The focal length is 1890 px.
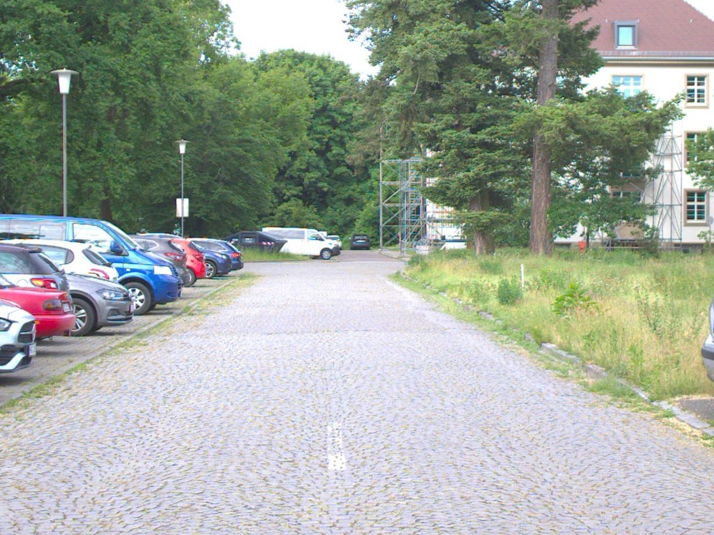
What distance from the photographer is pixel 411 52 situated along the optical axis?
3107 inches

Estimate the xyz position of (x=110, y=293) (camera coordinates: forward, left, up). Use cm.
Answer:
(2977, 388, -41)

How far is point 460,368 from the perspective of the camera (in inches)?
869

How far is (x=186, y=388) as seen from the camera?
1935 cm

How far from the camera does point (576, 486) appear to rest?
11.9 m

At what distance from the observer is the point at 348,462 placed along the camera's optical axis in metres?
13.0

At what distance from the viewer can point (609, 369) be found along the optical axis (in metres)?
22.0

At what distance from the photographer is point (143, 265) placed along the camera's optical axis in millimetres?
37796

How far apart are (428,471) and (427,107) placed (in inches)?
2672

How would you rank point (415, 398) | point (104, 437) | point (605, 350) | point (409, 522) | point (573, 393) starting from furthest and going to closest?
1. point (605, 350)
2. point (573, 393)
3. point (415, 398)
4. point (104, 437)
5. point (409, 522)

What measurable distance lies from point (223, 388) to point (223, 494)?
7.83 metres

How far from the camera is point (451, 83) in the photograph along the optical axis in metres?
77.3

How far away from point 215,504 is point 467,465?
8.04 feet

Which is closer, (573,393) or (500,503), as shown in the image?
(500,503)

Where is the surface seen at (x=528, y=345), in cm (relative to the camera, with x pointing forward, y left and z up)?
(2780, -251, -114)

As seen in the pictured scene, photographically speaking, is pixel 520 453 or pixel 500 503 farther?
pixel 520 453

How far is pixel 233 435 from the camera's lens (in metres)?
14.7

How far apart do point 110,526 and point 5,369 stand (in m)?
7.38

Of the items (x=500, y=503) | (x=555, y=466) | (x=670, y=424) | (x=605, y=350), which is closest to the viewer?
(x=500, y=503)

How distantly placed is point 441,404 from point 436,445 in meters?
3.44

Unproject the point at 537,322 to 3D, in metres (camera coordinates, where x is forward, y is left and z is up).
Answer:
(30.61, -2.91, -0.88)

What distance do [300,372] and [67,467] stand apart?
812 centimetres

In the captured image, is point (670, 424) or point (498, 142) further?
point (498, 142)
